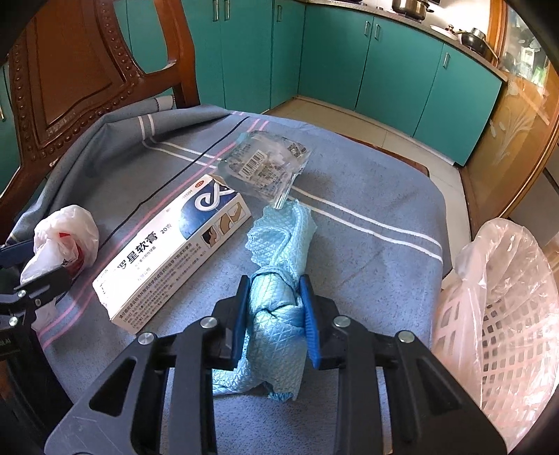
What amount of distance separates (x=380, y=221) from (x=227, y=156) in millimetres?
145

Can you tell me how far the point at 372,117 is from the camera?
1183 mm

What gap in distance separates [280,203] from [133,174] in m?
0.188

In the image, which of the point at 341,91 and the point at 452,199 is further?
the point at 341,91

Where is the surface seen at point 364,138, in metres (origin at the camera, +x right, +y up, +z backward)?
(0.513, 0.515, -1.094)

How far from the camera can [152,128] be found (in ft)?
0.722

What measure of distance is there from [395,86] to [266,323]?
1.424 m

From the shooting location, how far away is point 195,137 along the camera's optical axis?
9.96 inches

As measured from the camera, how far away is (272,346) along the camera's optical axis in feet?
0.286

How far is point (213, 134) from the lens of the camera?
0.831 ft

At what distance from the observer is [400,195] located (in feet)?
0.608

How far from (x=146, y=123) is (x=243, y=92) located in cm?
83.8

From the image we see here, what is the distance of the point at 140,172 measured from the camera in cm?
21.6

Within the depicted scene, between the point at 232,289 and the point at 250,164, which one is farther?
the point at 250,164

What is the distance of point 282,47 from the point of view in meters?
0.883

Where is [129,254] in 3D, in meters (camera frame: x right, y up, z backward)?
(-0.106, -0.019, -0.127)

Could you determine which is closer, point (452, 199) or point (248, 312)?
point (248, 312)
